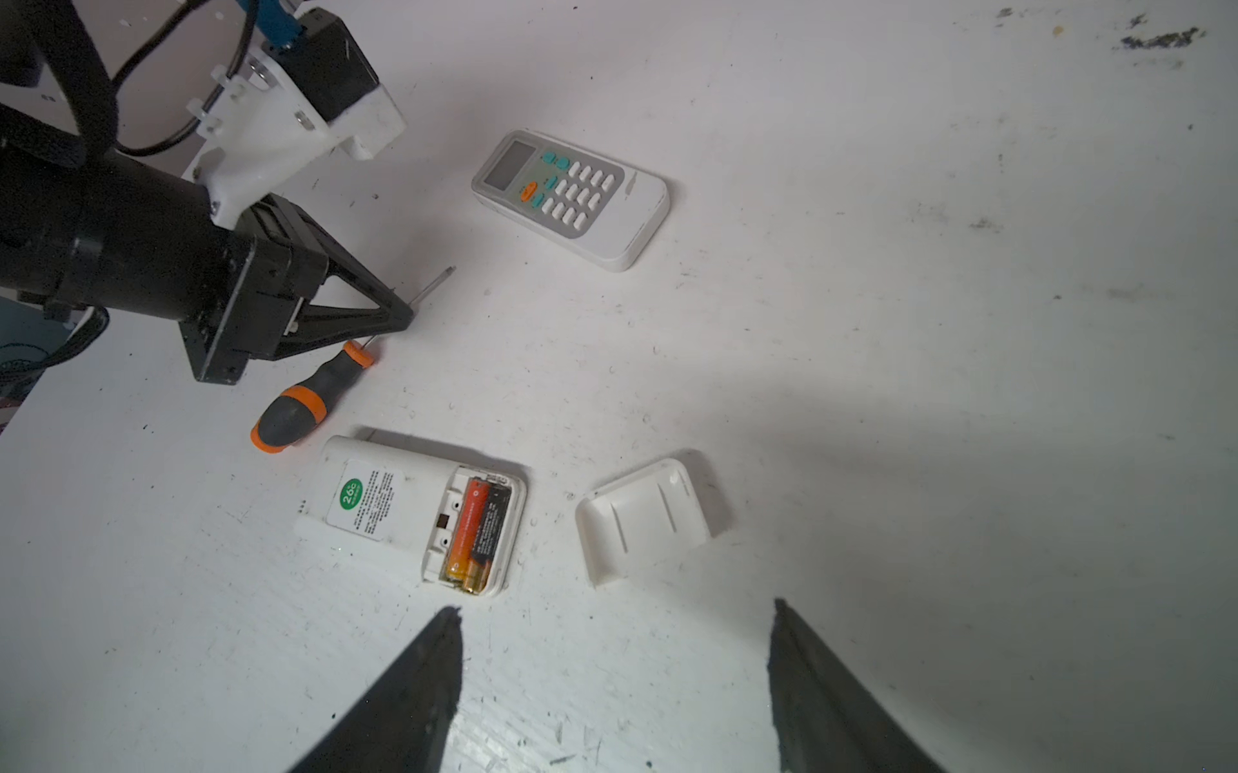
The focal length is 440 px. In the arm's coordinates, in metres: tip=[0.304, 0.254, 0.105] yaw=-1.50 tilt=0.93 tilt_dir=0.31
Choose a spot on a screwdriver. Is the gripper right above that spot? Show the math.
Screwdriver: at (302, 401)
Going straight down, the gripper lands at: (683, 609)
Error right in the picture ≈ -0.219 m
Error up in the picture ≈ 0.104 m
Picture right, in the arm's axes = (cos(yaw), sin(yaw)) = (cos(-1.50), sin(-1.50)) = (0.071, -0.997)
Picture up, in the arm's axes = (-sin(yaw), cos(yaw)) = (0.997, 0.071)
Move = error right · picture right + error up · picture up = -0.219 · (0.071, -0.997) + 0.104 · (0.997, 0.071) = (0.088, 0.226) m
Target = tip + move = (0.304, 0.254) + (0.088, 0.226) = (0.392, 0.480) m
Length of the move = √(0.088² + 0.226²) = 0.243 m
Lined up (within 0.02 m)? 0.243 ≥ 0.02, so no
